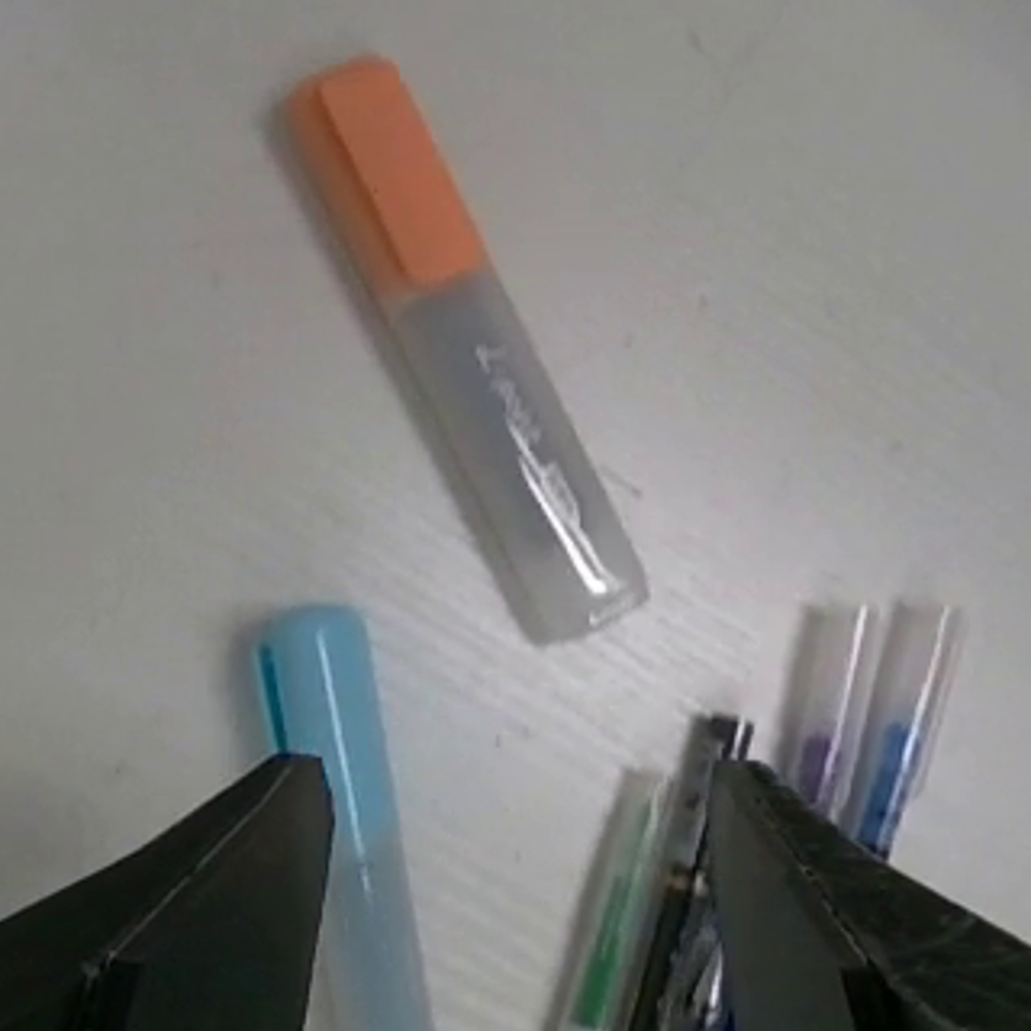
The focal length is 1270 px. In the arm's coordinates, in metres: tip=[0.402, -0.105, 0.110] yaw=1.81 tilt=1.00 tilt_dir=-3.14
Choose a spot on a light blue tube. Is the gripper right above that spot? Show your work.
Light blue tube: pixel (356, 939)
Spot straight below the gripper: (375, 772)
Error right in the picture ≈ -0.002 m
Error up in the picture ≈ -0.030 m
Picture right, in the arm's axes = (cos(yaw), sin(yaw)) = (cos(1.81), sin(1.81)) = (-0.237, 0.972)
Picture up, in the arm's axes = (-sin(yaw), cos(yaw)) = (-0.972, -0.237)
Move = error right × picture right + error up × picture up = -0.002 × (-0.237, 0.972) + (-0.030) × (-0.972, -0.237) = (0.030, 0.005) m
New position = tip + move = (0.402, -0.105) + (0.030, 0.005) = (0.432, -0.100) m
Length of the move = √(0.030² + 0.005²) = 0.030 m
Lined up (within 0.02 m)? 0.030 ≥ 0.02, so no
